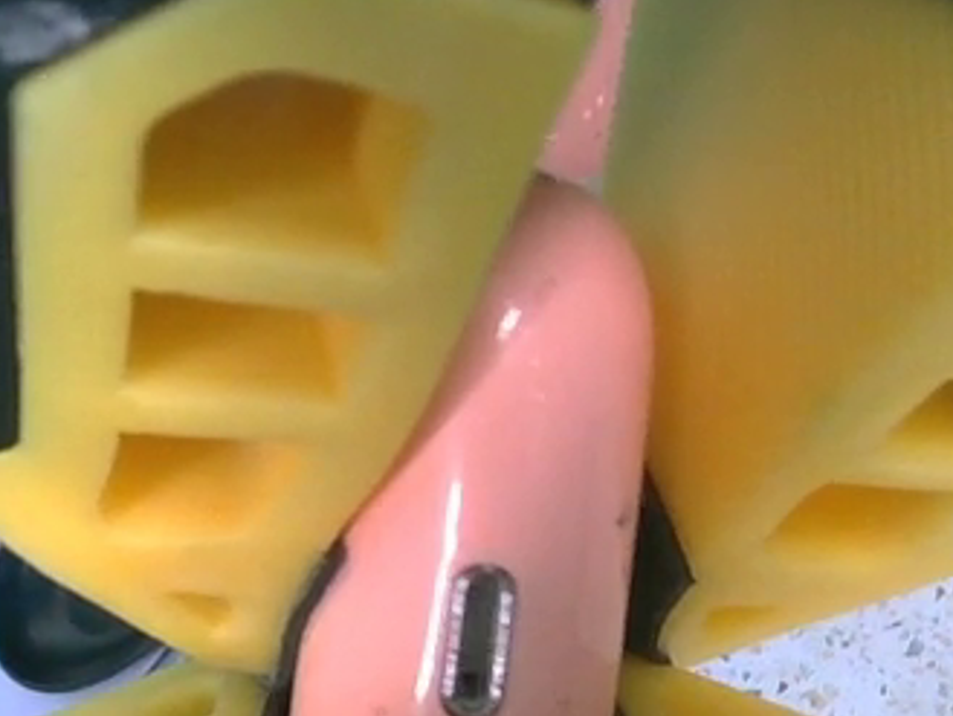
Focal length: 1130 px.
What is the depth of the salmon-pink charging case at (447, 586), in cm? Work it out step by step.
True size ≈ 1.7 cm
Edge pixels: (335, 574), (623, 606)
Size in the image = sqrt((623 - 335)^2 + (606 - 574)^2) = 290 px
Distance = focal length * true size / size in the image = 1130 * 1.7 / 290 = 6.6 cm
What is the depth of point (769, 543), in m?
0.070
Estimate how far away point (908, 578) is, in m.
0.075
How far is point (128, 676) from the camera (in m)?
0.399
